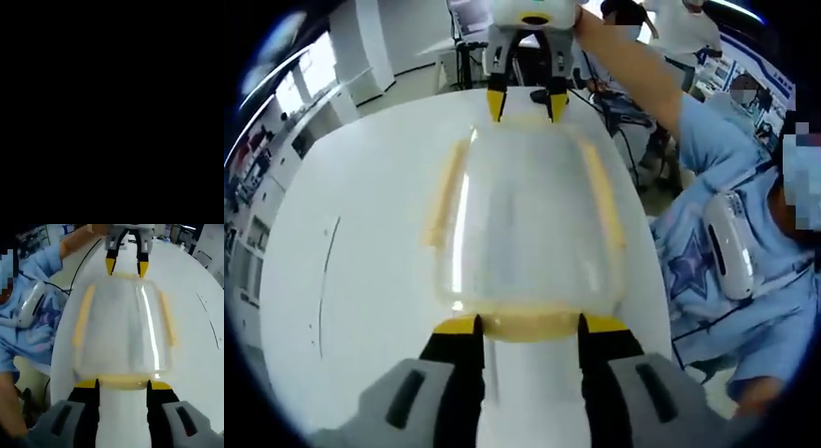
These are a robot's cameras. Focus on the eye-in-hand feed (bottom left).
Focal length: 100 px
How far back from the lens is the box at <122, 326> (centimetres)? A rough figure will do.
Somewhere near 23 cm.
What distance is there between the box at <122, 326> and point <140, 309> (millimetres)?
They're about 70 mm apart.
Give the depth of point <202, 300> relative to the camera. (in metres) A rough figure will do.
Looks like 0.30 m.
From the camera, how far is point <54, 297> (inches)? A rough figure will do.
About 13 in from the camera.
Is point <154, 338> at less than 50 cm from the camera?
yes
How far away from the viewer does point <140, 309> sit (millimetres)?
I'd say 241 mm.
